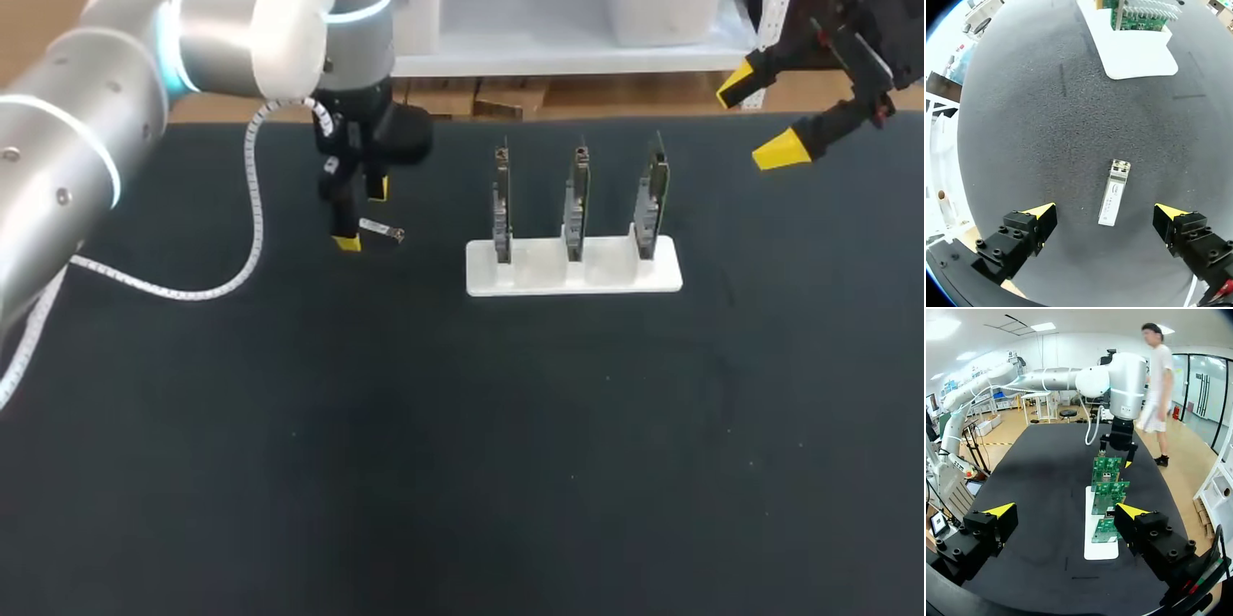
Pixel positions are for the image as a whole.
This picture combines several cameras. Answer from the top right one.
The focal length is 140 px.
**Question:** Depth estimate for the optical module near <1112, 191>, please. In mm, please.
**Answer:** 102 mm from the camera.

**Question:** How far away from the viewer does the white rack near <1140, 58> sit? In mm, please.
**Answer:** Estimated at 102 mm.

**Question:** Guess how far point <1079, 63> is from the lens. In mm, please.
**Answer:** It's 116 mm away.

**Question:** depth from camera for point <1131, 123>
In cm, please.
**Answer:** 10.7 cm from the camera.

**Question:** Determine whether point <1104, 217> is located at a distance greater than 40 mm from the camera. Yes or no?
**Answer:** Yes.

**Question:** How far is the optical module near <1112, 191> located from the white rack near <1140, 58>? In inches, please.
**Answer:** Roughly 5.2 in in a straight line.

